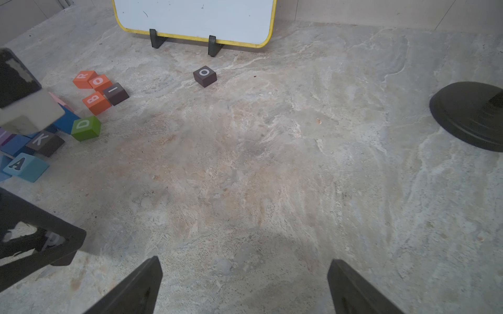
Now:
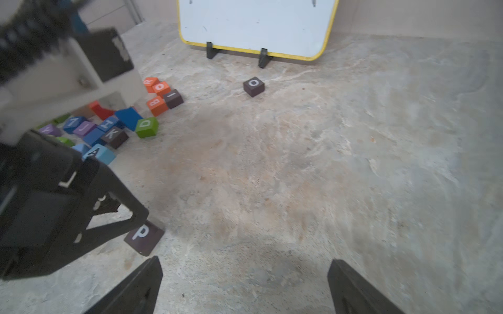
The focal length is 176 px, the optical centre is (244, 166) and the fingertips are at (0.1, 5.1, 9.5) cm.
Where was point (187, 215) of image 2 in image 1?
[142, 218]
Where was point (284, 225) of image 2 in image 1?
[243, 212]
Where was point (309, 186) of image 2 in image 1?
[265, 171]
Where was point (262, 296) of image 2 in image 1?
[226, 285]
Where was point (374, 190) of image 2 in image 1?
[322, 168]
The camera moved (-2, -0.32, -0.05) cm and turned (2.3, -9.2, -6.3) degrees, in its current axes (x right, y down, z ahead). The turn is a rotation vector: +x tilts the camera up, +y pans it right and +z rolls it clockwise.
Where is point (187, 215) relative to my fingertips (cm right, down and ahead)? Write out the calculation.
In image 1: (142, 218)
Lens distortion: small
Corrected for the turn = (142, 218) rotated by (-2.3, 9.2, 6.3) degrees = (171, 212)
Disparity in x = 171 - 187 = -16 px
Pixels from centre = 171 - 244 = -73 px
Depth = (focal length · move right - pixels from centre · move ahead) / disparity = (176 · (-2) - (-73) · (-0.05)) / (-16) = (-352 - 3.65) / (-16) = -355.65 / (-16) = 22.2 cm
Right of the camera ≈ -7.1 cm
Down from the camera ≈ 5.7 cm
Offset = (right, down, depth) - fingertips = (-7.1, 5.7, 22.2) - (0.1, 5.1, 9.5) = (-7.2, 0.6, 12.7) cm
Would the fingertips close on that exact spot? no
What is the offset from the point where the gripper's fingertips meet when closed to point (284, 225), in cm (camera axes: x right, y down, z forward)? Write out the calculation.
In image 1: (243, 212)
Lens distortion: small
Corrected for the turn = (243, 212) rotated by (-2.3, 9.2, 6.3) degrees = (266, 221)
Disparity in x = 266 - 284 = -18 px
Pixels from centre = 266 - 244 = 22 px
Depth = (focal length · move right - pixels from centre · move ahead) / disparity = (176 · (-2) - 22 · (-0.05)) / (-18) = (-352 - (-1.1)) / (-18) = -350.9 / (-18) = 19.5 cm
Right of the camera ≈ 4.4 cm
Down from the camera ≈ 6.1 cm
Offset = (right, down, depth) - fingertips = (4.4, 6.1, 19.5) - (0.1, 5.1, 9.5) = (4.3, 1.0, 10.0) cm
Would the fingertips close on that exact spot? no
